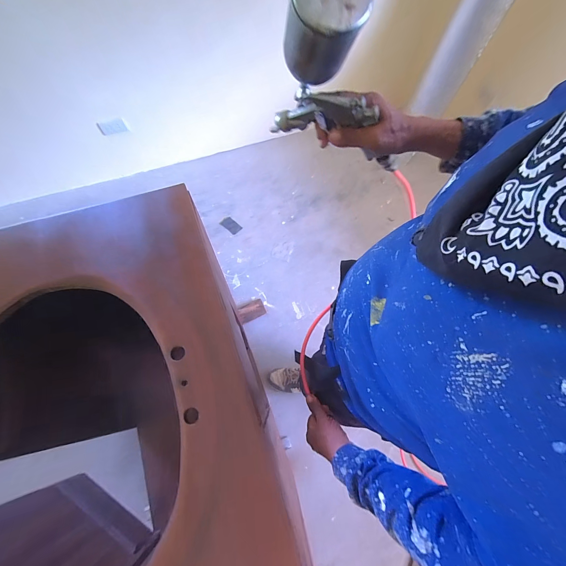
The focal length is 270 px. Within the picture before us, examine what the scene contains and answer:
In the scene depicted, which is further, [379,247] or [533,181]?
[379,247]

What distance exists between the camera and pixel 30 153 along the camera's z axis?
1.543m

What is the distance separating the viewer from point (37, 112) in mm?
1384

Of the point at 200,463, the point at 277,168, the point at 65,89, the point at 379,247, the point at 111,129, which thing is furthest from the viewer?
the point at 277,168

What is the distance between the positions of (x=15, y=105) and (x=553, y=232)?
2.059 metres

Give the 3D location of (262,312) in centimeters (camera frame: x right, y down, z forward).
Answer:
(-11.4, 15.8, 148.6)

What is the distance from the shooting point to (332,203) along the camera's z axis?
1.810 m

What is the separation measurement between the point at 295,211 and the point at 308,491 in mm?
1496

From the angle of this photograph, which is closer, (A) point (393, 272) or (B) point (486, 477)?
(B) point (486, 477)

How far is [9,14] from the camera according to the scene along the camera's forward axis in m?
1.004

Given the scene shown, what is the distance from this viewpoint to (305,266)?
1.644m

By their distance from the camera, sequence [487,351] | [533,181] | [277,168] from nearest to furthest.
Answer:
[533,181] < [487,351] < [277,168]

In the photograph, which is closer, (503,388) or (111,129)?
(503,388)

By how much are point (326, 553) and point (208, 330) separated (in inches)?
50.62

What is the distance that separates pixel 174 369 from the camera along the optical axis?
1.495 ft

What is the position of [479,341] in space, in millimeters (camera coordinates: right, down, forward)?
(108, 32, 150)

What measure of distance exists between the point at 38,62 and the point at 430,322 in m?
1.813

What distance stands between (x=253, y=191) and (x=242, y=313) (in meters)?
0.859

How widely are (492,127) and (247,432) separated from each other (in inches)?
21.89

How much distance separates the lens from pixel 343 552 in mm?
1162

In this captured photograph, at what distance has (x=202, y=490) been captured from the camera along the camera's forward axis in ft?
1.302

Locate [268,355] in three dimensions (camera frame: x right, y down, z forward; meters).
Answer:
(-0.076, 0.374, 1.412)

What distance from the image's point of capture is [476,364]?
0.488 feet
